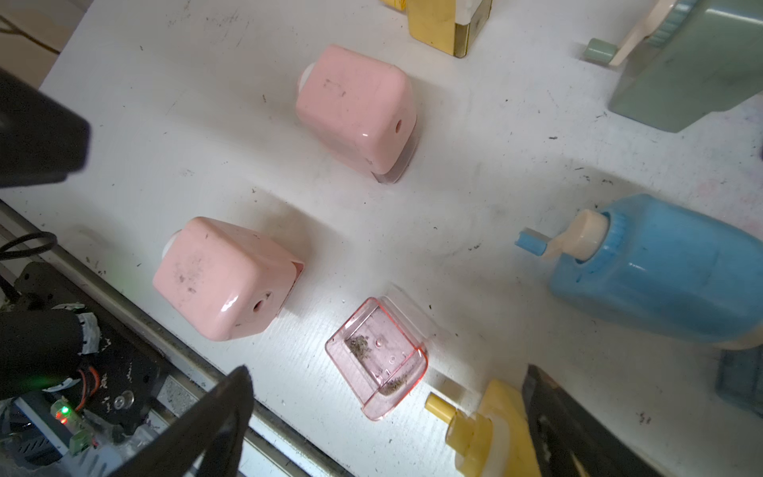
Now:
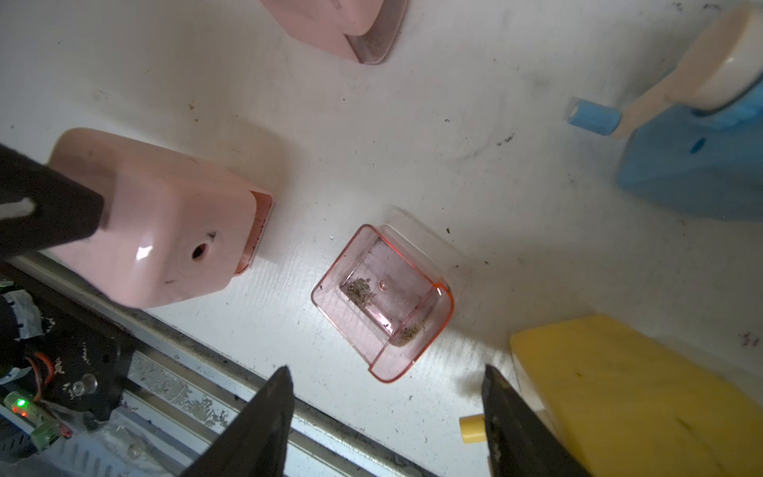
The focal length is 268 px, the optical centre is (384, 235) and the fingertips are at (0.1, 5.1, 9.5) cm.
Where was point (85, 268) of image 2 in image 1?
[187, 308]
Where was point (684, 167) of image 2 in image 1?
[575, 290]
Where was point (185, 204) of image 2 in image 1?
[260, 275]
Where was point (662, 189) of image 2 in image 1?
[573, 299]
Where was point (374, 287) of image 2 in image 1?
[371, 344]
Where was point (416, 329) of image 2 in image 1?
[400, 382]
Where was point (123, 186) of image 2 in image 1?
[225, 258]
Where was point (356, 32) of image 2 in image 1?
[379, 173]
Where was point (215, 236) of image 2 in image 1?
[269, 295]
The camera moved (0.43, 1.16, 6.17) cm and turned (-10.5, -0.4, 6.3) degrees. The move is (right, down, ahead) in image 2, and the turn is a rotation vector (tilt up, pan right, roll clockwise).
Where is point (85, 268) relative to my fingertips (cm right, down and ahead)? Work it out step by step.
In image 1: (187, 308)
Lens distortion: small
Without the rotation = (187, 308) rotated by (10.5, 0.4, -6.3) degrees = (204, 277)
Disparity in x = 204 - 85 = 119 px
Pixels from centre = 204 - 384 = -180 px
Depth = (focal length × move right - pixels from centre × move ahead) / disparity = (268 × 0.43 - (-180) × 6.17) / 119 = (115.24 - (-1110.6)) / 119 = 1225.84 / 119 = 10.3 cm
Right of the camera = (x - centre x) × depth / focal length = (85 - 384) × 10.3 / 268 = -11.5 cm
Down from the camera = (y - centre y) × depth / focal length = (268 - 235) × 10.3 / 268 = 1.3 cm
Offset = (right, down, depth) - fingertips = (-11.5, 1.3, 10.3) - (0.1, 5.1, 9.5) = (-11.6, -3.8, 0.8) cm
If I closed now, would that point be between the fingertips? no
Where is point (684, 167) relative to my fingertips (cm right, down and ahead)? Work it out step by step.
In image 1: (575, 290)
Lens distortion: small
Without the rotation = (575, 290) rotated by (10.5, 0.4, -6.3) degrees = (577, 219)
Disparity in x = 577 - 684 = -107 px
Pixels from centre = 577 - 384 = 193 px
Depth = (focal length × move right - pixels from centre × move ahead) / disparity = (268 × 0.43 - 193 × 6.17) / (-107) = (115.24 - 1190.81) / (-107) = -1075.57 / (-107) = 10.1 cm
Right of the camera ≈ 11.4 cm
Down from the camera ≈ -2.4 cm
Offset = (right, down, depth) - fingertips = (11.4, -2.4, 10.1) - (0.1, 5.1, 9.5) = (11.3, -7.5, 0.6) cm
If I closed now, would that point be between the fingertips? no
